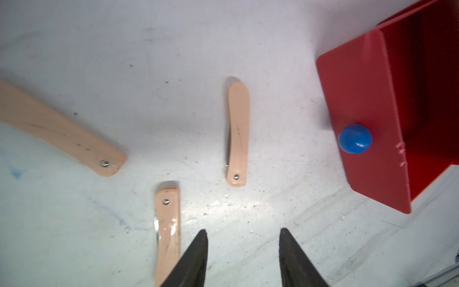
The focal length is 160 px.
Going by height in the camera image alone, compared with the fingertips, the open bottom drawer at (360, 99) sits higher.
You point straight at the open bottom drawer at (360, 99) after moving 12.7 cm to the right and 5.2 cm up.
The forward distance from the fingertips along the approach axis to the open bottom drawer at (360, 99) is 10.4 cm.
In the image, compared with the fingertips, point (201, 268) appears lower.
